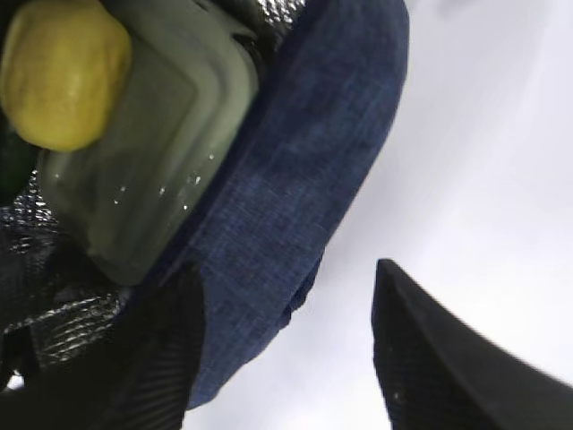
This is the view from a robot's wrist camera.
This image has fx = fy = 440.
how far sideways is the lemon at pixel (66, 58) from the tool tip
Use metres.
Around 0.088 m left.

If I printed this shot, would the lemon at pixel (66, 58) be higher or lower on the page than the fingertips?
In the shot, the lemon at pixel (66, 58) appears higher than the fingertips.

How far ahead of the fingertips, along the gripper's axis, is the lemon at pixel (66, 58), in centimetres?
9.3 cm or so.

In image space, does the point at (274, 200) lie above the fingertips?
Yes.

